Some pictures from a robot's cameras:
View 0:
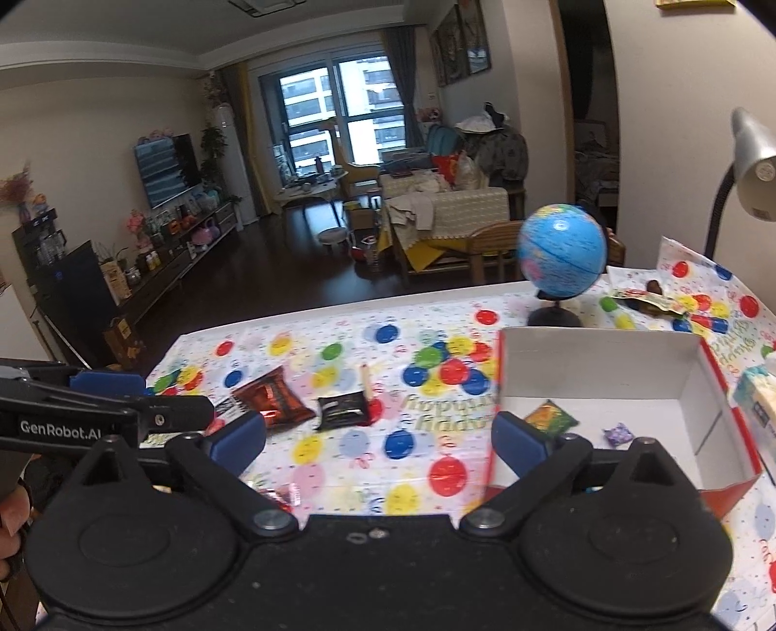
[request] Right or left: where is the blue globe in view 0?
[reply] right
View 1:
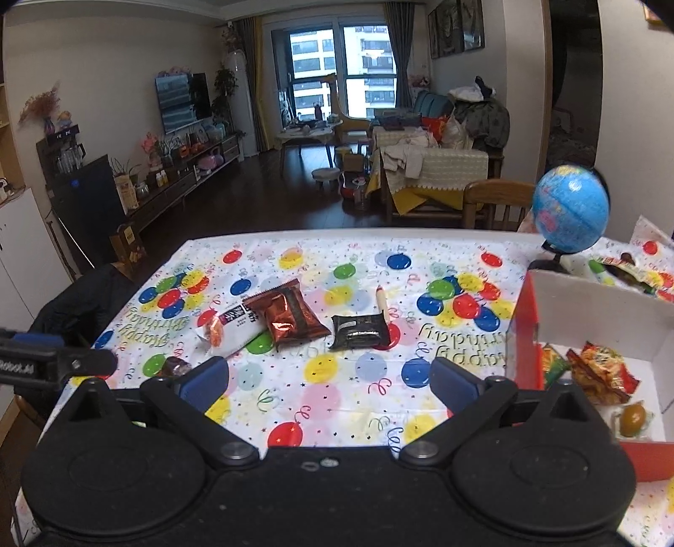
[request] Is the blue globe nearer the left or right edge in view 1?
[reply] right
